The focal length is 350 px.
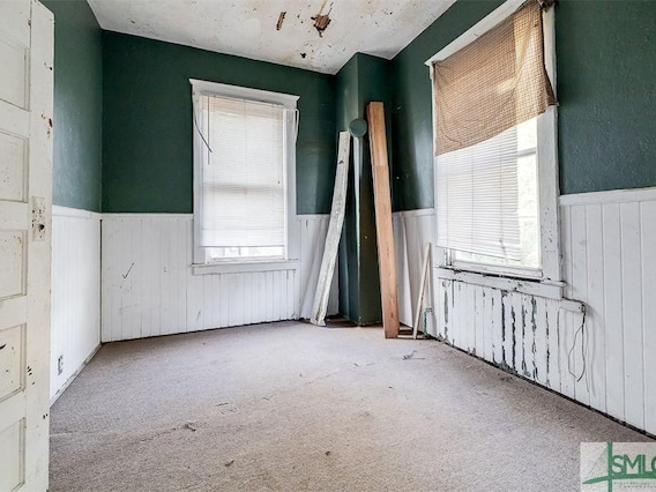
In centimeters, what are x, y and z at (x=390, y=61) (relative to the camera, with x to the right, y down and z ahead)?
(69, -201, 377)

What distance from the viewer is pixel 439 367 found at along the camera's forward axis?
2.54m

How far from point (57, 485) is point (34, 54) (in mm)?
1676

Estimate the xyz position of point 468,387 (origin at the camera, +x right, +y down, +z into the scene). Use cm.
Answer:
(90, 91, 221)

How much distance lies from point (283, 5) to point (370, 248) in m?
2.36

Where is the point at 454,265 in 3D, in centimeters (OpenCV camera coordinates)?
(110, 17, 300)

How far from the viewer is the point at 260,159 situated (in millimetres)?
3782

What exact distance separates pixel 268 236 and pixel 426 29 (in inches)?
100

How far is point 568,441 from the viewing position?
1631mm

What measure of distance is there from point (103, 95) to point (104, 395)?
2.66m

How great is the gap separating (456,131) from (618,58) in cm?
114

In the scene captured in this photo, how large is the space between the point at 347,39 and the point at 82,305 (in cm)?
334

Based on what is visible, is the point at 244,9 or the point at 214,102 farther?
the point at 214,102

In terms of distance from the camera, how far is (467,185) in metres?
2.77

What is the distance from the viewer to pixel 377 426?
5.79 feet

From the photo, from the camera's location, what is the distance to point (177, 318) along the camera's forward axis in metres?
3.47

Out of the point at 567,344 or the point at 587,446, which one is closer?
the point at 587,446

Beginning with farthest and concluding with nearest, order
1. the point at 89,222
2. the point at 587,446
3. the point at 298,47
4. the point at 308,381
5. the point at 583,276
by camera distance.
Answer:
the point at 298,47, the point at 89,222, the point at 308,381, the point at 583,276, the point at 587,446

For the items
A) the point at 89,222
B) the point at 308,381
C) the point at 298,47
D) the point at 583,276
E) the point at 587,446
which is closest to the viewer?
the point at 587,446

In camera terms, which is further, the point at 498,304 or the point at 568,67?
the point at 498,304

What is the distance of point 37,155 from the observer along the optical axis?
1325 millimetres

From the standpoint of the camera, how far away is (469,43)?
2714 mm

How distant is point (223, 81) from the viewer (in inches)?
144
